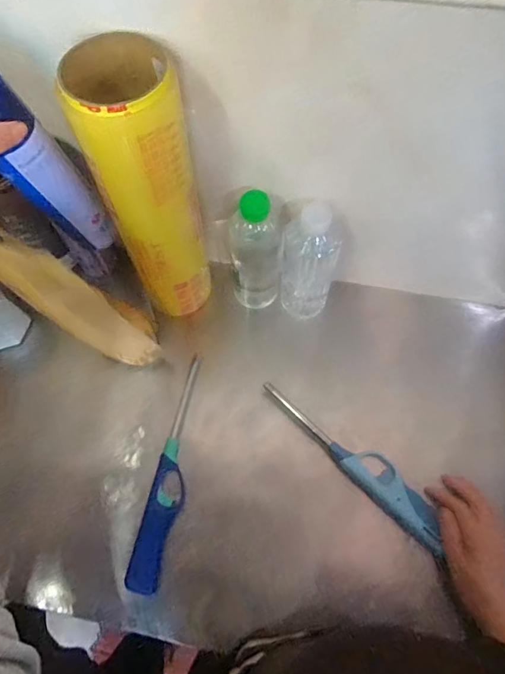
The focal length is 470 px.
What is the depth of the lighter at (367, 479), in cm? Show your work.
Edge pixels: (265, 384), (444, 552)
Real size: about 28.8 cm
Size in the image = sqrt((444 - 265)^2 + (552 - 384)^2) = 245 px
Depth = focal length * real size / size in the image = 470 * 28.8 / 245 = 55.2 cm
